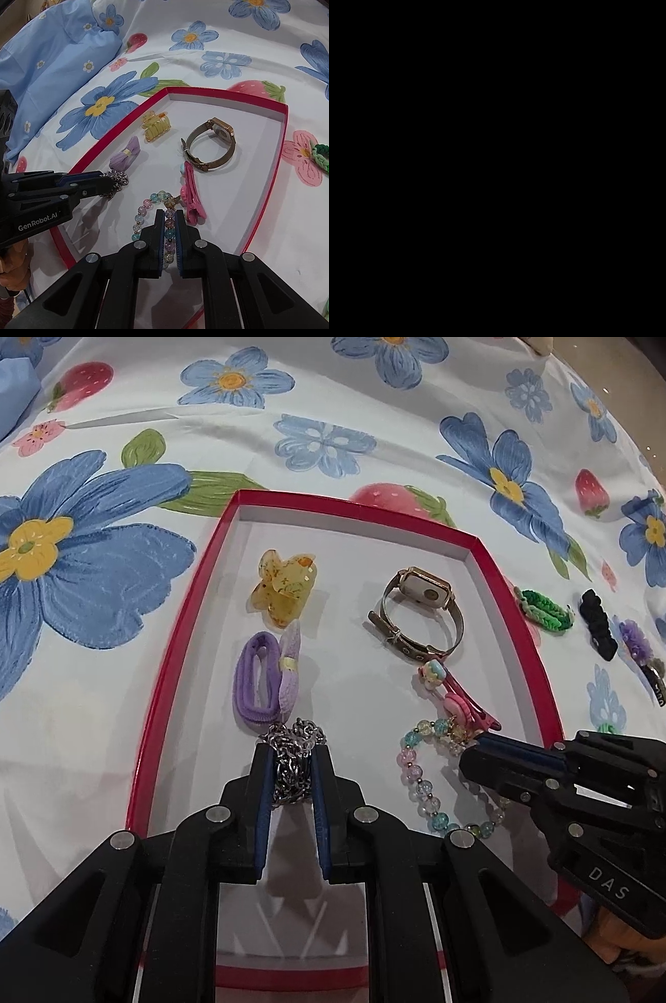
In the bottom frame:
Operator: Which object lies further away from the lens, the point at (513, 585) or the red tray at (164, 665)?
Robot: point at (513, 585)
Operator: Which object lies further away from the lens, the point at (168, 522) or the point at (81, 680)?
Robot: point at (168, 522)
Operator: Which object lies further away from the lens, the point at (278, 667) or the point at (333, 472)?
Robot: point at (333, 472)
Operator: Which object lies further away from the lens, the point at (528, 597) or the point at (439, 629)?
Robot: point at (528, 597)
